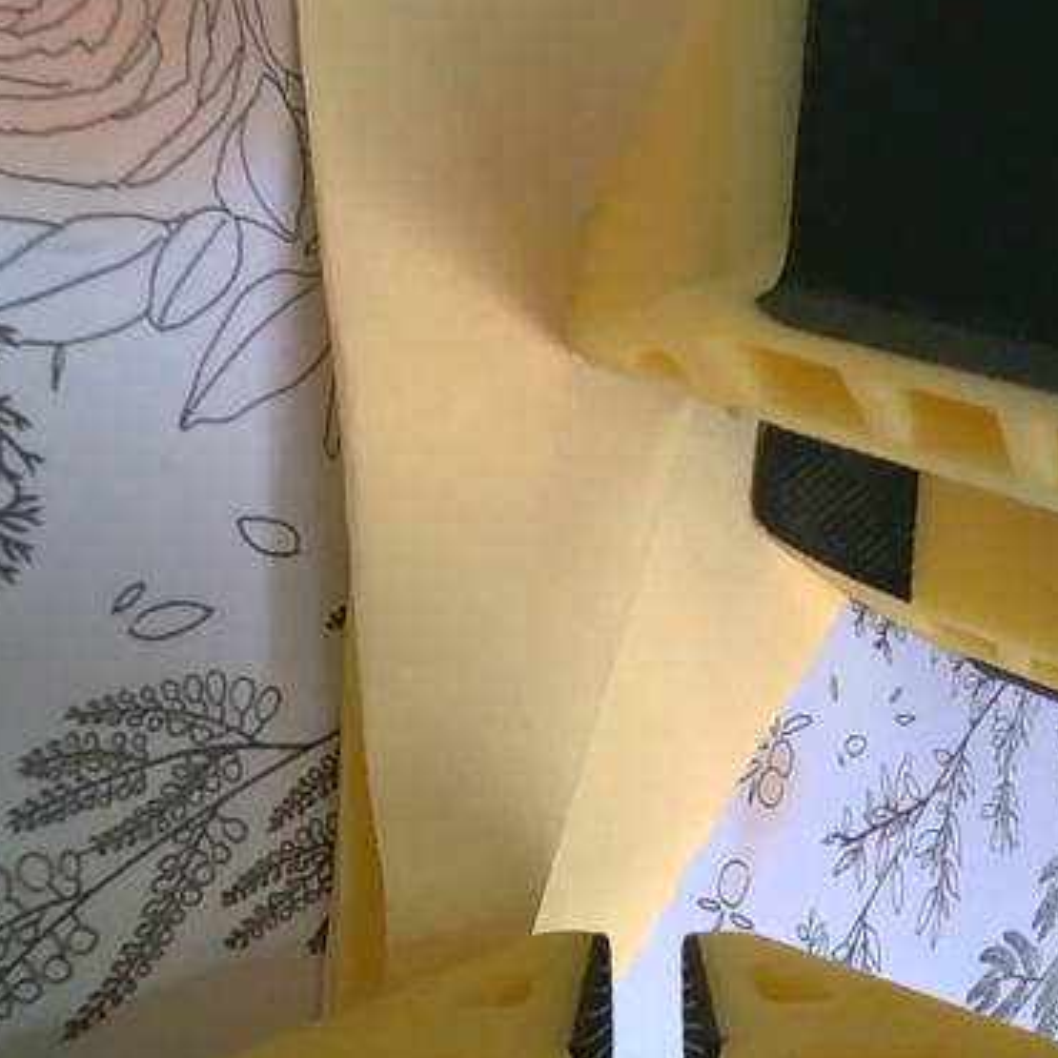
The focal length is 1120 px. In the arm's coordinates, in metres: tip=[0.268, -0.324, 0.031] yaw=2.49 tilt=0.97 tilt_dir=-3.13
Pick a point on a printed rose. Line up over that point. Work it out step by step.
Printed rose: pixel (41, 52)
Going straight down, the gripper lands at: (512, 946)
Offset right in the image ≈ -0.045 m
Offset up in the image ≈ 0.069 m
Image right, in the arm's axes = (cos(yaw), sin(yaw)) = (cos(2.49), sin(2.49)) = (-0.795, 0.606)
Image up, in the arm's axes = (-sin(yaw), cos(yaw)) = (-0.606, -0.795)
Move = offset right * image right + offset up * image up = -0.045 * (-0.795, 0.606) + 0.069 * (-0.606, -0.795) = (-0.006, -0.082) m
Goal = tip + move = (0.268, -0.324) + (-0.006, -0.082) = (0.262, -0.406) m
Length of the move = sqrt((-0.006)^2 + (-0.082)^2) = 0.082 m
Lined up to begin with (within 0.02 m)? 0.082 >= 0.02, so no
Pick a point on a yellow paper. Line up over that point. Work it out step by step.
Yellow paper: pixel (581, 627)
Going straight down, the gripper lands at: (512, 946)
Offset right in the image ≈ 0.008 m
Offset up in the image ≈ 0.030 m
Image right, in the arm's axes = (cos(yaw), sin(yaw)) = (cos(2.49), sin(2.49)) = (-0.795, 0.606)
Image up, in the arm's axes = (-sin(yaw), cos(yaw)) = (-0.606, -0.795)
Move = offset right * image right + offset up * image up = 0.008 * (-0.795, 0.606) + 0.030 * (-0.606, -0.795) = (-0.025, -0.019) m
Goal = tip + move = (0.268, -0.324) + (-0.025, -0.019) = (0.243, -0.343) m
Length of the move = sqrt((-0.025)^2 + (-0.019)^2) = 0.031 m
Lined up to begin with (within 0.02 m)? 0.031 >= 0.02, so no
